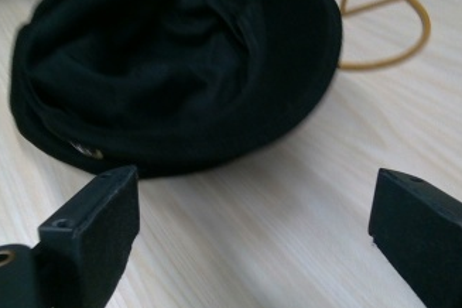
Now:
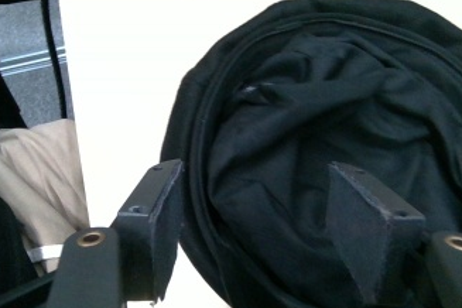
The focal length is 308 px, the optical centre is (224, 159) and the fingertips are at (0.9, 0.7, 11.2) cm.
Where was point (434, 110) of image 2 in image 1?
out of view
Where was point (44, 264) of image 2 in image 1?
out of view
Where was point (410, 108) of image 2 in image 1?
[194, 4]
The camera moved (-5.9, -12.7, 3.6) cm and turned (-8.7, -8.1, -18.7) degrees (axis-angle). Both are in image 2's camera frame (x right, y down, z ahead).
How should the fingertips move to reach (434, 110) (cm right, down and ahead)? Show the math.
Same point in image 1: out of view, so can't triangulate
Estimated depth ≈ 19.4 cm
Right of the camera ≈ 13.4 cm
Down from the camera ≈ -3.1 cm
From the fingertips = (right, down, depth) - fingertips = (13.4, -3.1, 19.4) - (0.9, 0.7, 11.2) = (12.5, -3.8, 8.2) cm
Between the fingers? no
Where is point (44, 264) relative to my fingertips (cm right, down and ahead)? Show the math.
Same point in image 1: out of view, so can't triangulate
Estimated depth ≈ 26.7 cm
Right of the camera = (x - centre x) * depth / focal length = (44 - 224) * 26.7 / 308 = -15.6 cm
Down from the camera = (y - centre y) * depth / focal length = (264 - 159) * 26.7 / 308 = 9.1 cm
From the fingertips = (right, down, depth) - fingertips = (-15.6, 9.1, 26.7) - (0.9, 0.7, 11.2) = (-16.5, 8.4, 15.5) cm
Between the fingers? no
